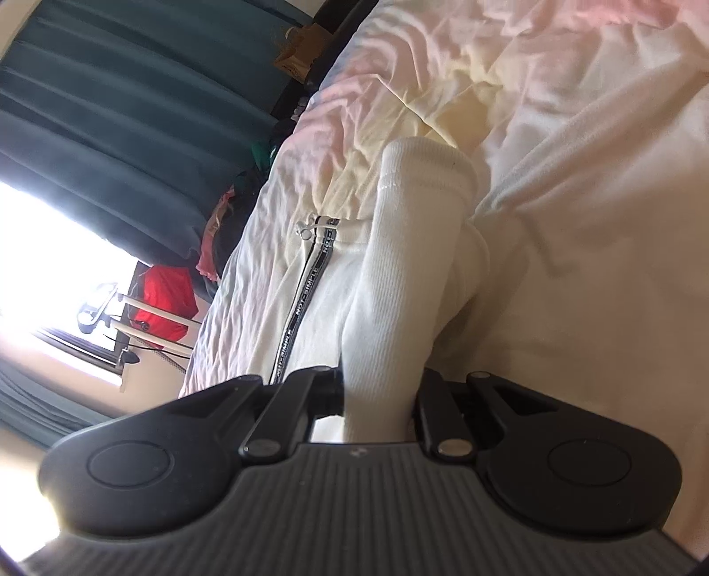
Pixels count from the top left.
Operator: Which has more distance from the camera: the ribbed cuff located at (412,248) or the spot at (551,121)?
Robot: spot at (551,121)
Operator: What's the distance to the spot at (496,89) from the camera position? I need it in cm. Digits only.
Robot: 22.5
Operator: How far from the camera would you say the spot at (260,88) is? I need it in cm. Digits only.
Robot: 144.9
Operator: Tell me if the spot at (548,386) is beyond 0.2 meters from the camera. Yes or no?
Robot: no
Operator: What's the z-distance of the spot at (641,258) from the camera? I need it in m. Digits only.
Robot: 0.099
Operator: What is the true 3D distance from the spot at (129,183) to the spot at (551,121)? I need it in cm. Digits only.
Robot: 168.0
